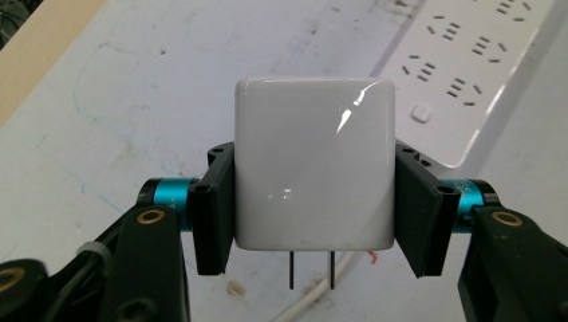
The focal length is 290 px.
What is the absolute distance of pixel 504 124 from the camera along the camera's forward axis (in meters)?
0.24

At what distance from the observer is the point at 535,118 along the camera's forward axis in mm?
243

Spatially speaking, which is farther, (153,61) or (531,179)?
(153,61)

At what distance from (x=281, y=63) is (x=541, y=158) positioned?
9.19 inches

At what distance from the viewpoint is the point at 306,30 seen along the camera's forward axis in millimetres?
280

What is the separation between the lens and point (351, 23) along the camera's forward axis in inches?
10.97

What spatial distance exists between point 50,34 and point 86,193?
7.22 inches

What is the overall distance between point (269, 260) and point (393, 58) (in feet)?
0.63

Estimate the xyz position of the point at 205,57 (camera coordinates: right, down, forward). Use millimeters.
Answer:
(-76, -101, 282)

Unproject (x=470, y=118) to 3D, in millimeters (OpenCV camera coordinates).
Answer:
(140, -32, 217)

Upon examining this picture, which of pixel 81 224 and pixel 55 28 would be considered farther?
pixel 55 28

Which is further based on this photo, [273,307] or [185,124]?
[185,124]

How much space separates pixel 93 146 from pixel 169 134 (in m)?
0.07

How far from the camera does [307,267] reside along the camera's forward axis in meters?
0.23

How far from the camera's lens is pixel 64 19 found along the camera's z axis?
30.9 centimetres

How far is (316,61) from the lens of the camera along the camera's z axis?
0.27 meters

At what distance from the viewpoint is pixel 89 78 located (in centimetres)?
28.9
